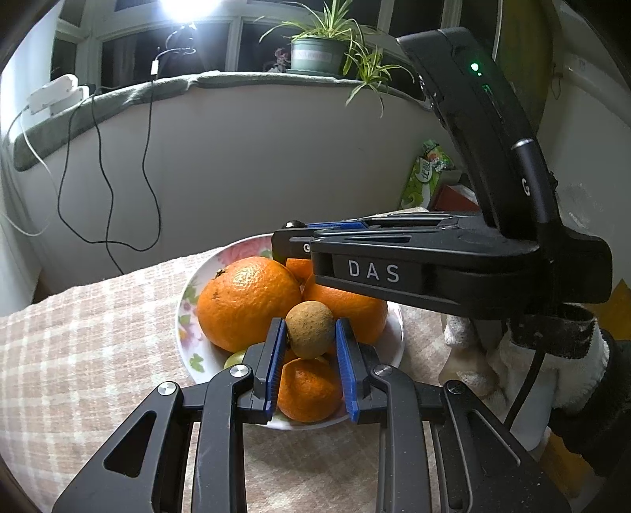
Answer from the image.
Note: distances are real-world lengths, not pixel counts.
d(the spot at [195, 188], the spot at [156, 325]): 0.37 m
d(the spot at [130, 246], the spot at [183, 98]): 0.33 m
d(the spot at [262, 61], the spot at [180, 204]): 0.94 m
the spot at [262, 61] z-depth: 0.87 m
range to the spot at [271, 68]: 0.89 m
